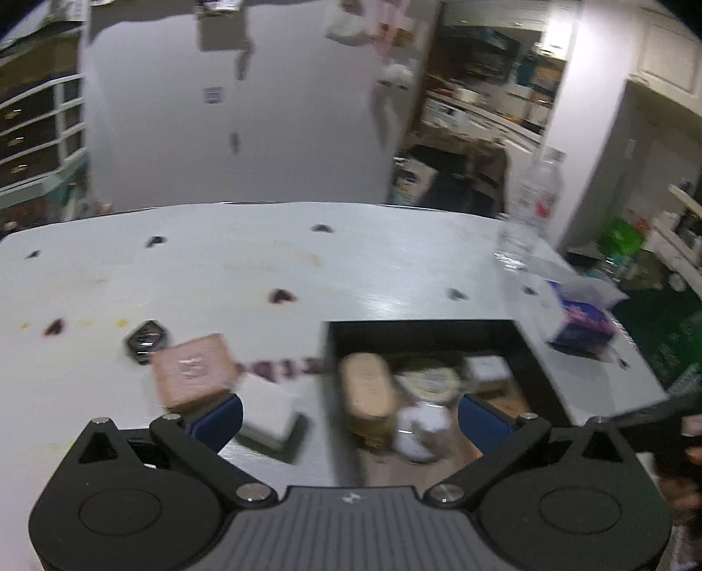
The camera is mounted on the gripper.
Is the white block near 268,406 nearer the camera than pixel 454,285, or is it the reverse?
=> white block near 268,406
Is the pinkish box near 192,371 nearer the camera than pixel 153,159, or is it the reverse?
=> pinkish box near 192,371
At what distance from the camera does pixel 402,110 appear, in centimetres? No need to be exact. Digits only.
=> 98
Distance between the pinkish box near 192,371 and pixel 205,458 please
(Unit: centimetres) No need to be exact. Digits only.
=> 22
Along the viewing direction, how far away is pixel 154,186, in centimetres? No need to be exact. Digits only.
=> 94
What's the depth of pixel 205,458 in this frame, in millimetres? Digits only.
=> 71
